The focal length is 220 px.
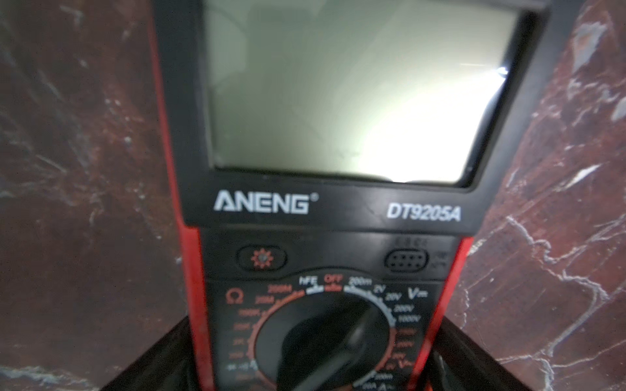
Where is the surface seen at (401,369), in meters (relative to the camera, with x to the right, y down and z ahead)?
(0.032, 0.059, 0.079)

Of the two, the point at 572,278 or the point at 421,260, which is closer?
the point at 421,260

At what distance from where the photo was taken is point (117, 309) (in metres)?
0.104

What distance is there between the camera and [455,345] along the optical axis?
72 millimetres

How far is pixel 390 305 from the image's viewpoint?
0.069 m

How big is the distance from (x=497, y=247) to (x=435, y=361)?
60mm

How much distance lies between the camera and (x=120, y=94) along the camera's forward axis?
71 mm

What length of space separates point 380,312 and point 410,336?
0.017m

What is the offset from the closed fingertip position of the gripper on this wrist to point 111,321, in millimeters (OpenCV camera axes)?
(-98, 8, 11)

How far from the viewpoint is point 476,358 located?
0.065m

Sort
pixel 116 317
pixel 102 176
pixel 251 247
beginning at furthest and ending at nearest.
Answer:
pixel 116 317 > pixel 102 176 > pixel 251 247

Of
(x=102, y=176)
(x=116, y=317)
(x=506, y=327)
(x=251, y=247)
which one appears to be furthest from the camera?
(x=506, y=327)

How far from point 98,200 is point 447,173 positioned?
0.396ft

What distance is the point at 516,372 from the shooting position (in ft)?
0.477

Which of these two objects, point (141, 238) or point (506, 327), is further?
point (506, 327)

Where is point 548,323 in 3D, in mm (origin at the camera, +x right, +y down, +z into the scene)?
(140, 71, 129)

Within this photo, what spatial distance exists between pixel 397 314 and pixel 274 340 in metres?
0.040

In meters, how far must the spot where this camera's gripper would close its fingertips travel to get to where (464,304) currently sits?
0.085

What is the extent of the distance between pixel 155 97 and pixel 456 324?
174mm

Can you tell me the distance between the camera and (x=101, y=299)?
0.101 metres

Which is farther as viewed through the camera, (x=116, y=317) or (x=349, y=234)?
(x=116, y=317)

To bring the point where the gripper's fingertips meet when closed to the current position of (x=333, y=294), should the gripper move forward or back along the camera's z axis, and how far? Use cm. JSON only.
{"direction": "back", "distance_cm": 2.9}

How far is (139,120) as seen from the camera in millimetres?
75

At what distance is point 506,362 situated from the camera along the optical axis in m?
0.140

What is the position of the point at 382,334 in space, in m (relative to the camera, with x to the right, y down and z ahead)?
(0.023, 0.044, 0.073)

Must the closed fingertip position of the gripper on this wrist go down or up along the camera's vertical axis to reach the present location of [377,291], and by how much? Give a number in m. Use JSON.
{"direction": "up", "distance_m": 0.023}
